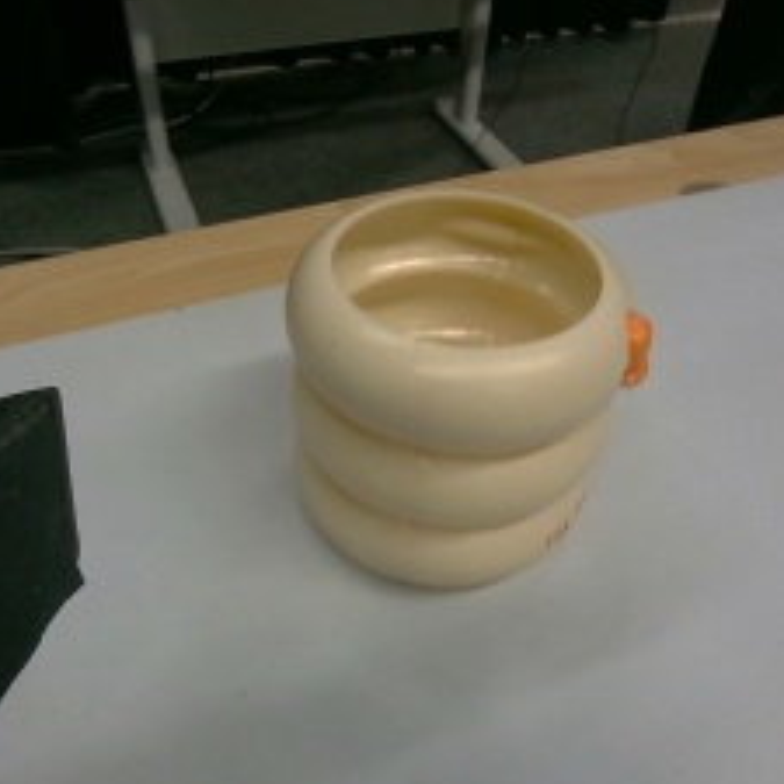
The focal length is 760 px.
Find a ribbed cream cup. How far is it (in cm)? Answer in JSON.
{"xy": [454, 388], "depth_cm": 19.2}
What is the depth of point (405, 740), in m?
0.22
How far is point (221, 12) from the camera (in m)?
1.57
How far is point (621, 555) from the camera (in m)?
0.27
